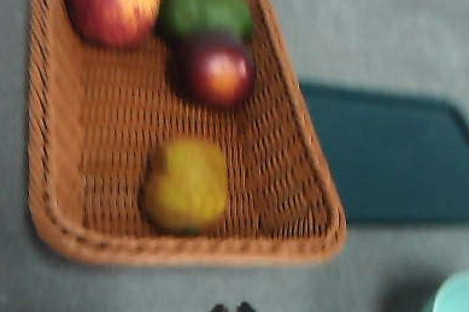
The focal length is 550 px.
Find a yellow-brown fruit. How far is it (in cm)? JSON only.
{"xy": [185, 184], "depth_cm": 33.8}
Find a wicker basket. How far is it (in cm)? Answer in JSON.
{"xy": [68, 140], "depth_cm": 35.0}
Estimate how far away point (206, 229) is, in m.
0.352
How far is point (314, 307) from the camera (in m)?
0.389
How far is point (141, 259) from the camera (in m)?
0.295
